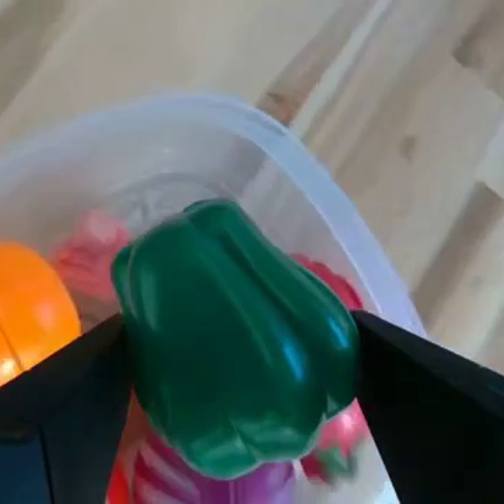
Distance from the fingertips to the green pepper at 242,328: 1.1 inches.
